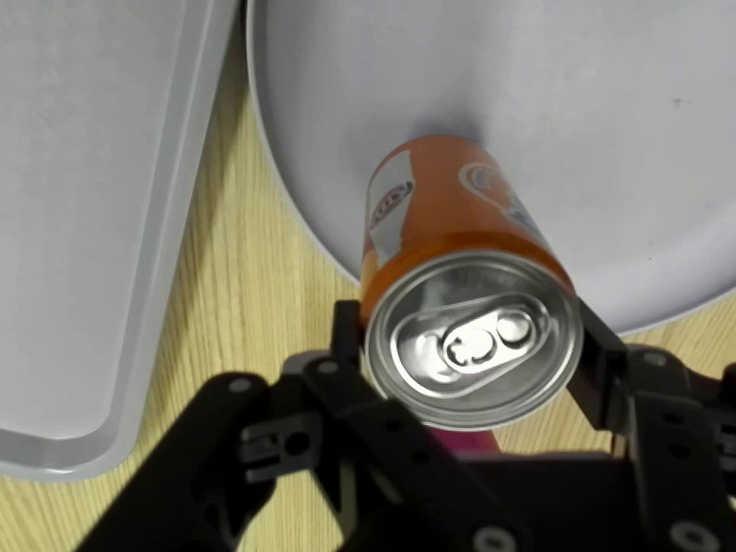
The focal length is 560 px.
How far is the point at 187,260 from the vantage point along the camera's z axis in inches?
10.63

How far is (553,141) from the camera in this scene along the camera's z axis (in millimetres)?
241

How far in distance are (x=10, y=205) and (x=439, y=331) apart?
0.213m

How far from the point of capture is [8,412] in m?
0.315

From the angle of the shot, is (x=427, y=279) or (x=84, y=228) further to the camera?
(x=84, y=228)

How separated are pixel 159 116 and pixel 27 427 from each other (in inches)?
8.31

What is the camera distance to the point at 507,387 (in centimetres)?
15.1

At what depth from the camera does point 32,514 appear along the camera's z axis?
1.204 feet

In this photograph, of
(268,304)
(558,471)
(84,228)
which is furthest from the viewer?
(268,304)

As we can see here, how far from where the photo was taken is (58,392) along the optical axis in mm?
308

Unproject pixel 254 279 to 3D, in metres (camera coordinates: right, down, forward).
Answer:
(-0.056, 0.002, 0.277)

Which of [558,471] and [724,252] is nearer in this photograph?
[558,471]

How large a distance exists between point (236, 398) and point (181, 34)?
0.163 m

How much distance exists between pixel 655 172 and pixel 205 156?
0.198 m

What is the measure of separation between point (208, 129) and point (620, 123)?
174mm

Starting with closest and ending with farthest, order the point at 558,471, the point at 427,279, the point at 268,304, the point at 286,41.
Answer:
the point at 558,471
the point at 427,279
the point at 286,41
the point at 268,304

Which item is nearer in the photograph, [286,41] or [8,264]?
[286,41]

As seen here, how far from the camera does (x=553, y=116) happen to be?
23.5 centimetres

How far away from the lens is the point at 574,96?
23.1 centimetres

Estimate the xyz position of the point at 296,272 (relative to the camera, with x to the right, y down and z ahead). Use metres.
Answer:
(-0.036, -0.002, 0.275)

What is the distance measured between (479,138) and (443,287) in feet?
0.388

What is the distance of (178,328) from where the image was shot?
0.291 meters

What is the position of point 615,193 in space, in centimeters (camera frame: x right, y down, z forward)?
(11.1, -3.7, 25.5)
